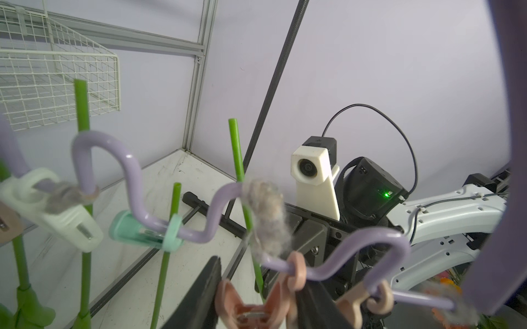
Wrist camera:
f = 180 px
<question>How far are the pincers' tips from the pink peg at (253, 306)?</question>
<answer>1.7 centimeters</answer>
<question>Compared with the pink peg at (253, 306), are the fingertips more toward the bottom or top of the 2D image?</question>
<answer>top</answer>
